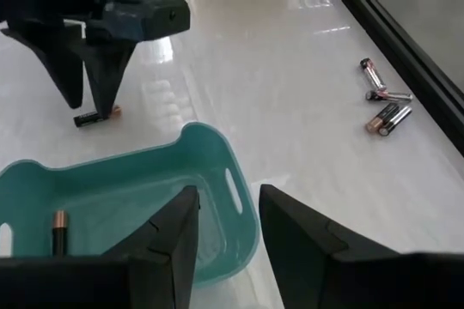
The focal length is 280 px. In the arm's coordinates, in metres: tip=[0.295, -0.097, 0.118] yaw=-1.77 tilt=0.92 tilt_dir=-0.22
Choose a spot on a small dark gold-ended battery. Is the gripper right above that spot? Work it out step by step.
Small dark gold-ended battery: pixel (61, 215)
Going straight down, the gripper lands at: (213, 262)
Offset right in the picture ≈ -0.118 m
Offset up in the picture ≈ 0.032 m
Picture right, in the arm's axes = (cos(yaw), sin(yaw)) = (cos(-1.77), sin(-1.77)) = (-0.198, -0.980)
Picture up, in the arm's axes = (-sin(yaw), cos(yaw)) = (0.980, -0.198)
Move = offset right × picture right + offset up × picture up = -0.118 × (-0.198, -0.980) + 0.032 × (0.980, -0.198) = (0.055, 0.109) m
Target = tip + move = (0.295, -0.097) + (0.055, 0.109) = (0.350, 0.012) m
Distance to move = √(0.055² + 0.109²) = 0.122 m
Lined up (within 0.02 m)? 0.122 ≥ 0.02, so no
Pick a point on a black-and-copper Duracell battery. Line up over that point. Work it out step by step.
Black-and-copper Duracell battery: pixel (405, 112)
Going straight down, the gripper lands at: (213, 262)
Offset right in the picture ≈ 0.194 m
Offset up in the picture ≈ 0.141 m
Picture right, in the arm's axes = (cos(yaw), sin(yaw)) = (cos(-1.77), sin(-1.77)) = (-0.198, -0.980)
Picture up, in the arm's axes = (-sin(yaw), cos(yaw)) = (0.980, -0.198)
Move = offset right × picture right + offset up × picture up = 0.194 × (-0.198, -0.980) + 0.141 × (0.980, -0.198) = (0.100, -0.218) m
Target = tip + move = (0.295, -0.097) + (0.100, -0.218) = (0.395, -0.315) m
Distance to move = √(0.100² + (-0.218)²) = 0.240 m
Lined up before moving (within 0.02 m)? 0.240 ≥ 0.02, so no
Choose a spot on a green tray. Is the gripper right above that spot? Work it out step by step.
Green tray: pixel (111, 191)
Going straight down, the gripper lands at: (213, 262)
Offset right in the picture ≈ -0.084 m
Offset up in the picture ≈ 0.056 m
Picture right, in the arm's axes = (cos(yaw), sin(yaw)) = (cos(-1.77), sin(-1.77)) = (-0.198, -0.980)
Picture up, in the arm's axes = (-sin(yaw), cos(yaw)) = (0.980, -0.198)
Move = offset right × picture right + offset up × picture up = -0.084 × (-0.198, -0.980) + 0.056 × (0.980, -0.198) = (0.072, 0.071) m
Target = tip + move = (0.295, -0.097) + (0.072, 0.071) = (0.367, -0.026) m
Distance to move = √(0.072² + 0.071²) = 0.101 m
Lined up (within 0.02 m)? 0.101 ≥ 0.02, so no
